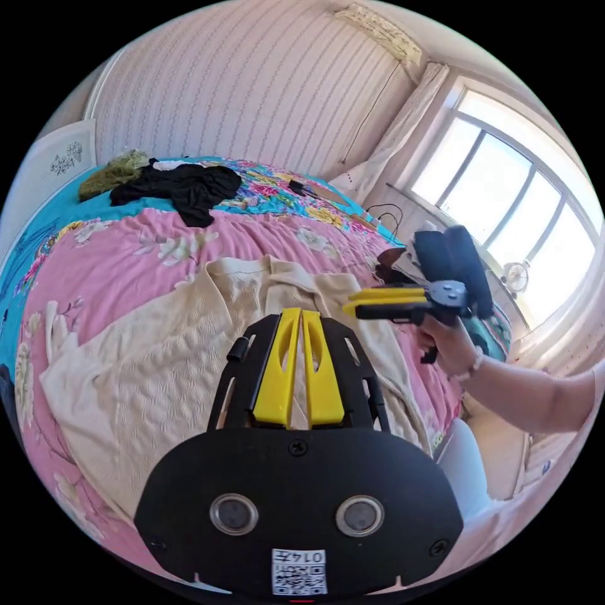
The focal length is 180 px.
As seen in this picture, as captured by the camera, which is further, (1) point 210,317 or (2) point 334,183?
(2) point 334,183

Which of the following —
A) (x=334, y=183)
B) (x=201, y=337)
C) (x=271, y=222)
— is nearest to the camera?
(x=201, y=337)

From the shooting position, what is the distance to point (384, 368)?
0.345 m

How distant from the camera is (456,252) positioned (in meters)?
0.491

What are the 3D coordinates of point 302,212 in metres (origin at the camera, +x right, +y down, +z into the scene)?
(-0.013, -0.487, 0.835)

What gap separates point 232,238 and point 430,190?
90.68 inches

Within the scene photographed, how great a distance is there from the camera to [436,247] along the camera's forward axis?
1.665 feet

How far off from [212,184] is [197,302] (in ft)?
2.256

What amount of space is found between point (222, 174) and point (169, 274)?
701mm

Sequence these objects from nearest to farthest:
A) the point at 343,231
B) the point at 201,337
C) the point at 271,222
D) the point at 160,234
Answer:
the point at 201,337 < the point at 160,234 < the point at 271,222 < the point at 343,231

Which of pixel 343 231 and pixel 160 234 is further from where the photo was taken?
pixel 343 231

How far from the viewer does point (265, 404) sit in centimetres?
6.4

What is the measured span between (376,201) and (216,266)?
229.8 centimetres

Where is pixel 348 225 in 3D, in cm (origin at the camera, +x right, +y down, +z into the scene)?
(25.9, -49.5, 99.0)

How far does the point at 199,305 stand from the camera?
0.291 meters

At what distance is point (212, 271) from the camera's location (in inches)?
12.27

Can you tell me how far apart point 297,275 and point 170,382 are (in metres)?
0.338

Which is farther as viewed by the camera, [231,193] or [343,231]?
[343,231]

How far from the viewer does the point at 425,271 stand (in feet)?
1.780

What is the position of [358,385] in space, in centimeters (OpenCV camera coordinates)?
(2.3, 3.4, 7.2)

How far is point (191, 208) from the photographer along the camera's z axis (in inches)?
19.18

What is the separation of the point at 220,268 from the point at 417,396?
1.763 feet

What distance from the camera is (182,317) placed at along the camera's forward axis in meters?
0.279
